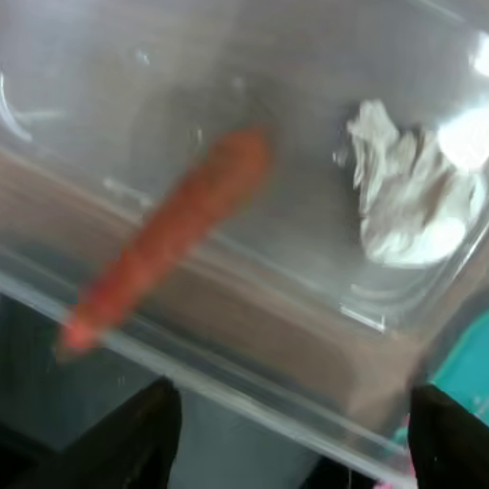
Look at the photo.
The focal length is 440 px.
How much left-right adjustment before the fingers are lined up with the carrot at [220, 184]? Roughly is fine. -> Left by 4 centimeters.
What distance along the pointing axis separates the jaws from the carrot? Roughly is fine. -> 17 centimeters.
